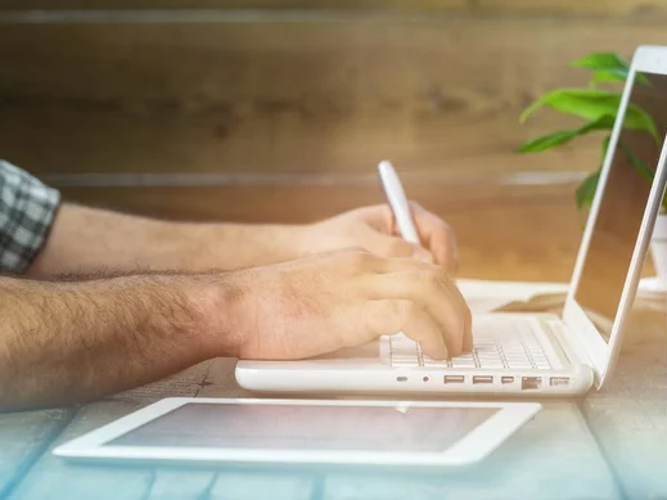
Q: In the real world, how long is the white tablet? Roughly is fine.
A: 26 cm
